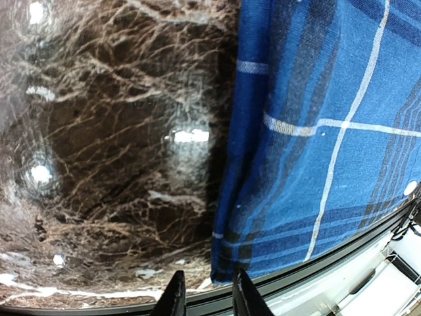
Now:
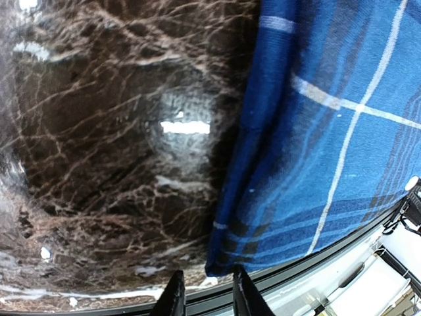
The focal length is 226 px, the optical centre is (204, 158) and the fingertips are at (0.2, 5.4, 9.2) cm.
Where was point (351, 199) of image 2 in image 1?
[344, 207]
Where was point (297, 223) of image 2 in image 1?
[289, 231]
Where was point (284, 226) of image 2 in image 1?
[276, 234]
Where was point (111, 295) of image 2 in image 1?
[115, 294]
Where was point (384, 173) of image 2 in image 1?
[377, 181]
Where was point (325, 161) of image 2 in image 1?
[314, 175]
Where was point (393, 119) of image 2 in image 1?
[382, 130]
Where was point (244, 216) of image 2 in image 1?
[235, 227]
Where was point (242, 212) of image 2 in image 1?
[233, 224]
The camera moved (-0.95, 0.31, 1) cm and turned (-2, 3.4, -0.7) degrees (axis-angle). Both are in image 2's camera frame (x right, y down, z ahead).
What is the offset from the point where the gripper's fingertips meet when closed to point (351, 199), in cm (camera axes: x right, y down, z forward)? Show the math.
In image 1: (344, 207)
Lens distortion: too large to triangulate
Depth by eye ≈ 10.5 cm
Right of the camera ≈ 8.1 cm
Down from the camera ≈ 2.2 cm
Offset = (right, down, depth) − fingertips = (8.1, 2.2, 10.5) − (0.2, 5.4, 9.2) = (7.9, -3.2, 1.3) cm
Between the fingers? no
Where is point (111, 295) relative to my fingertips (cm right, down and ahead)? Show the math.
In image 1: (115, 294)
Lens distortion: too large to triangulate
Depth by eye ≈ 8.4 cm
Right of the camera ≈ -4.3 cm
Down from the camera ≈ 6.2 cm
Offset = (right, down, depth) − fingertips = (-4.3, 6.2, 8.4) − (0.2, 5.4, 9.2) = (-4.5, 0.8, -0.8) cm
Between the fingers? maybe
